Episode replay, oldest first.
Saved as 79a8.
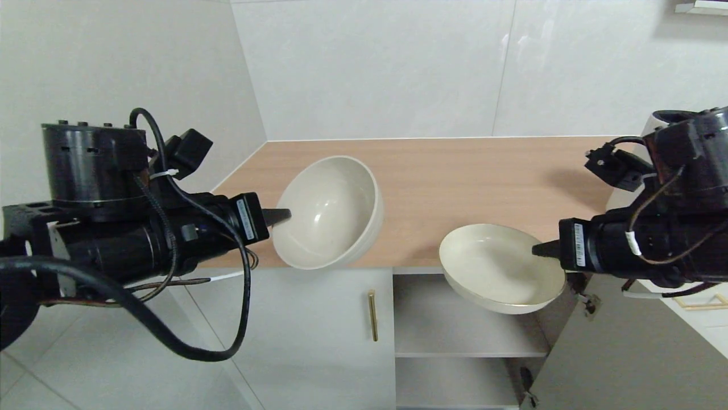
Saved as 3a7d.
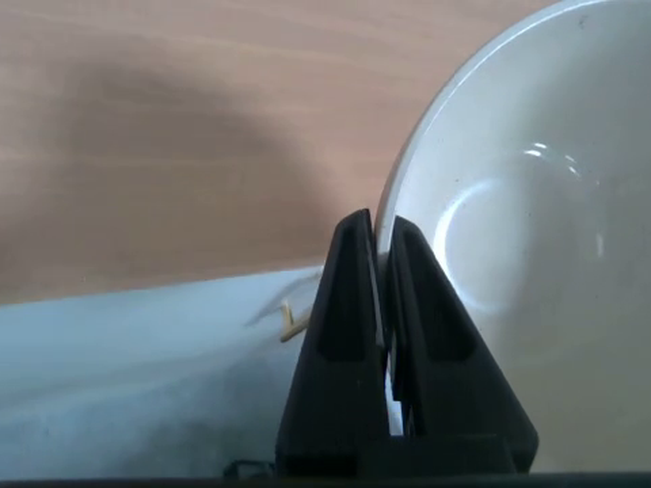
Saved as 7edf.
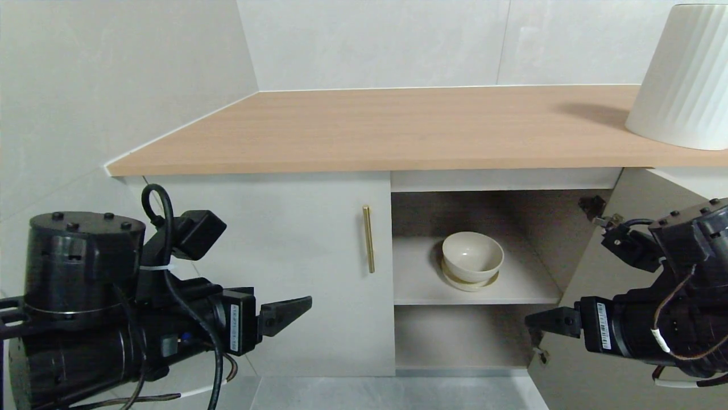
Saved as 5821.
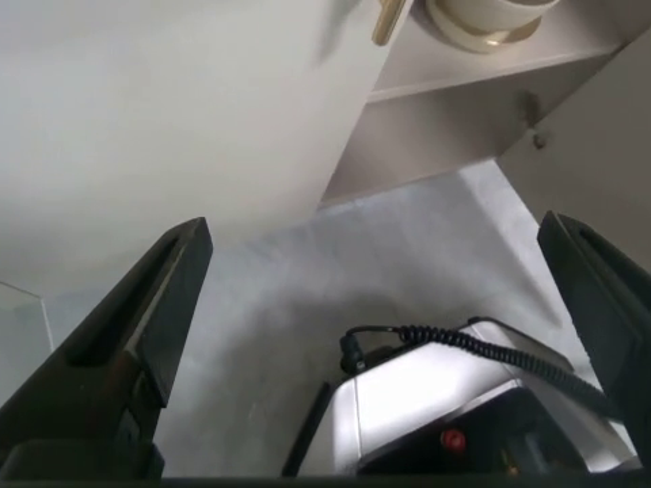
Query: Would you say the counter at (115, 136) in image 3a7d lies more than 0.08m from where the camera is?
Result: yes
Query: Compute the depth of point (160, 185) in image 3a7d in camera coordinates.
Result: approx. 0.186m
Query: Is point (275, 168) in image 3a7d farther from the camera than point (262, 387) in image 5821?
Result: no
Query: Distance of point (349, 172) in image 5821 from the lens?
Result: approx. 0.669m
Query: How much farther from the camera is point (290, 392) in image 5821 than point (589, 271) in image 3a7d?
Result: 0.559m
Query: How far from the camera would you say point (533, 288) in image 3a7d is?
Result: approx. 0.160m
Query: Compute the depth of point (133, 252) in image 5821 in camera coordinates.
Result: approx. 0.538m
